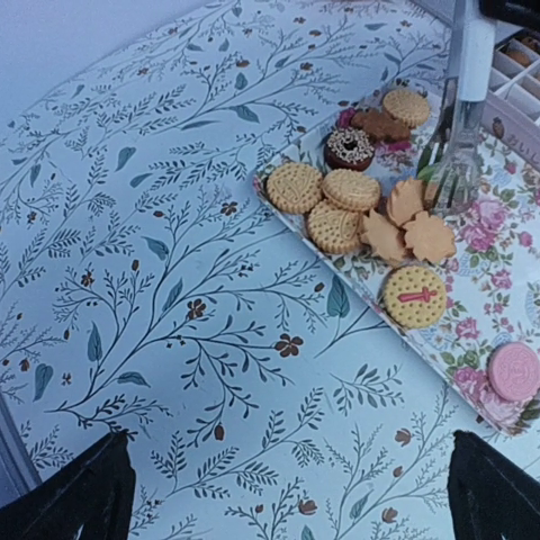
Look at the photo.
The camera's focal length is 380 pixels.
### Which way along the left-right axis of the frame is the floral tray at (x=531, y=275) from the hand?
right

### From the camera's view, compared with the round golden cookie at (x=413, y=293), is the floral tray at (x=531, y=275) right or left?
right

